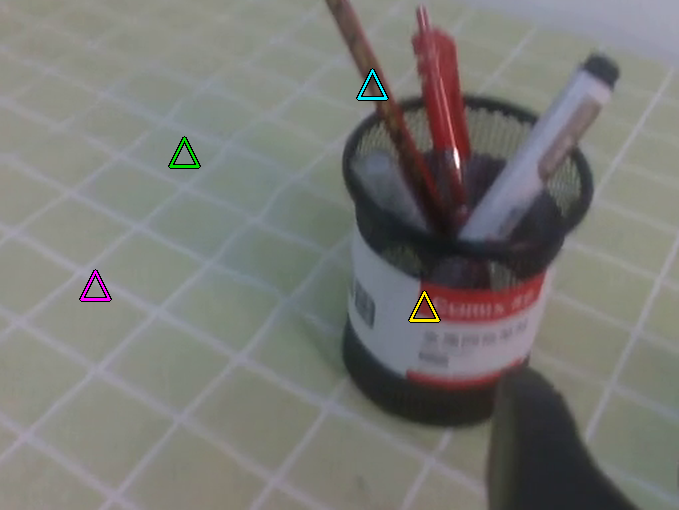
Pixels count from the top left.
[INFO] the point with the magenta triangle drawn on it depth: 39.4 cm
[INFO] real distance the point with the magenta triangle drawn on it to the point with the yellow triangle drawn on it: 17.9 cm
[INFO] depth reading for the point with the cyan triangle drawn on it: 31.6 cm
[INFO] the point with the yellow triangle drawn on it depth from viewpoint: 29.9 cm
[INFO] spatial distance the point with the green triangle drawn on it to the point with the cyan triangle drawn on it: 18.9 cm
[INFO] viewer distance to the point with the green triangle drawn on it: 47.5 cm
